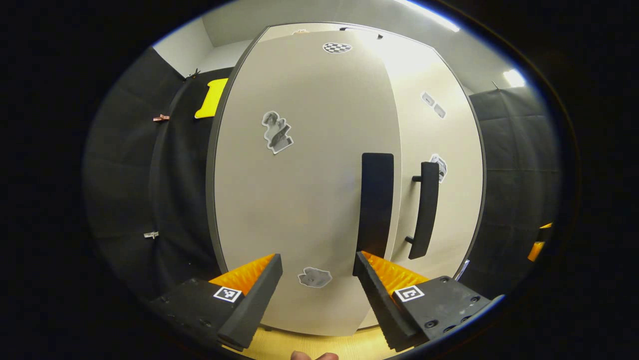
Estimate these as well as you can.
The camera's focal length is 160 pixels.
**Question:** Which object lies further away from the lens, point 187,201 or point 235,162?
**Answer:** Point 187,201 is the more distant one.

**Question:** Which object lies further away from the lens, point 253,143 or point 189,214?
**Answer:** Point 189,214 is the more distant one.

**Question:** What depth would a depth sensor at the camera report for point 225,205 in mm?
**Answer:** Its depth is about 201 mm.

**Question:** From the viewpoint of this shot, is point 222,187 under 400 mm away? Reply YES or NO.
**Answer:** YES.

**Question:** What is the depth value of point 226,151 in mm?
**Answer:** I'd estimate 200 mm.

